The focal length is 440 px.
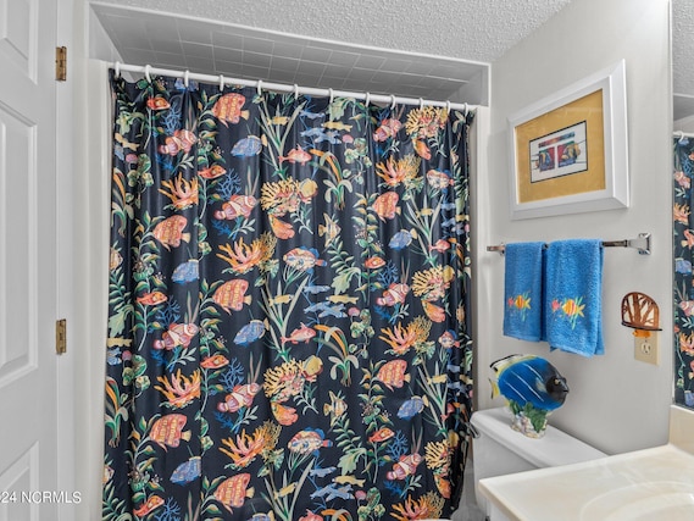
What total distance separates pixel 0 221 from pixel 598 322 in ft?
5.60

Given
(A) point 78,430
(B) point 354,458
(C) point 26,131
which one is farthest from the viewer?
(B) point 354,458

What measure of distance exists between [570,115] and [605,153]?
237 mm

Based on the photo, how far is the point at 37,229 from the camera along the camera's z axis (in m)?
1.27

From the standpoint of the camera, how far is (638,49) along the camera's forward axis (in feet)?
4.39

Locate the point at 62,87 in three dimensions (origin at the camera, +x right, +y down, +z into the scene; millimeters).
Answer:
(-939, -573, 1476)

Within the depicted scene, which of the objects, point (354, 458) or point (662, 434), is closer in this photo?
point (662, 434)

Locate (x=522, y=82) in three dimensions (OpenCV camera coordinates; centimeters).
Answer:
(77, -78, 188)

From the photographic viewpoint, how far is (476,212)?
2115 mm

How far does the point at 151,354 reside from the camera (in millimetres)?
1757

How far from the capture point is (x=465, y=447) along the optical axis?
210cm

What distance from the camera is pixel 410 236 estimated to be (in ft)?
6.69

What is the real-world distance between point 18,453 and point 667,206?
1877 millimetres

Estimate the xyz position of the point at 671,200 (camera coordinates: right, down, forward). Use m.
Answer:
(0.94, -0.17, 1.23)

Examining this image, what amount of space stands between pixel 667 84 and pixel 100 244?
2.00 m

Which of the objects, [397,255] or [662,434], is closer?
[662,434]

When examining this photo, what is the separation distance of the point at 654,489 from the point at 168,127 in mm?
1971

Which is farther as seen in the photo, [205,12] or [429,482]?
[429,482]

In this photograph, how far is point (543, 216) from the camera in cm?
173

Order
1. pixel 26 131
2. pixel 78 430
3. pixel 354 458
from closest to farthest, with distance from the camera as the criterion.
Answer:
pixel 26 131 → pixel 78 430 → pixel 354 458

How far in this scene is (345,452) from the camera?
6.34ft

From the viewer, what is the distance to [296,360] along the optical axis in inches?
74.4

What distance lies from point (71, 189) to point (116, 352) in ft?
2.08
